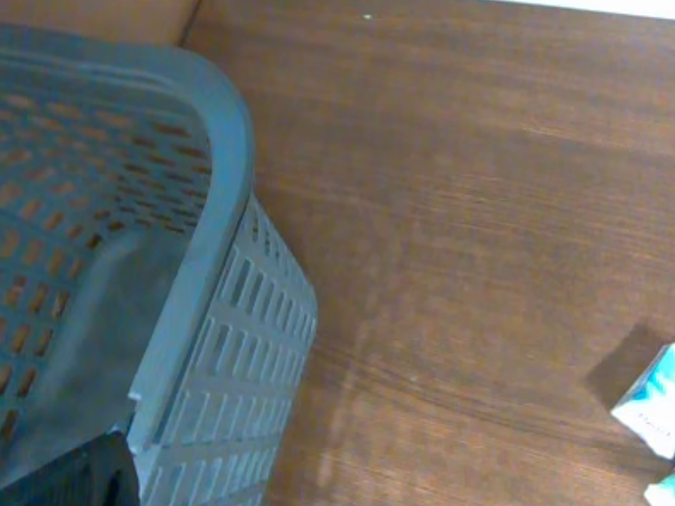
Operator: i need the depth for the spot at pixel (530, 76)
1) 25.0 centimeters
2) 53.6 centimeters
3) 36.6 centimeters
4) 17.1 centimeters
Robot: 2)
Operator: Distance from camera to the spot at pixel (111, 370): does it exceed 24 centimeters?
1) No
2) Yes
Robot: 2)
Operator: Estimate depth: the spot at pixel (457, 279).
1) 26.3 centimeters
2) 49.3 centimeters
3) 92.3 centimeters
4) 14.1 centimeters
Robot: 2)
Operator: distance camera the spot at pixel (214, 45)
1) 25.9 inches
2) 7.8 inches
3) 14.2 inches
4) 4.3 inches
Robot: 1)
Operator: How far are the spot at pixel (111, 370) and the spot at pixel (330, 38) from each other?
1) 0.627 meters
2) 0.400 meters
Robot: 2)
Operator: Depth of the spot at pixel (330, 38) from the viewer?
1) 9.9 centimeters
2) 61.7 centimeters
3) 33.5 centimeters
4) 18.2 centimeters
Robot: 2)
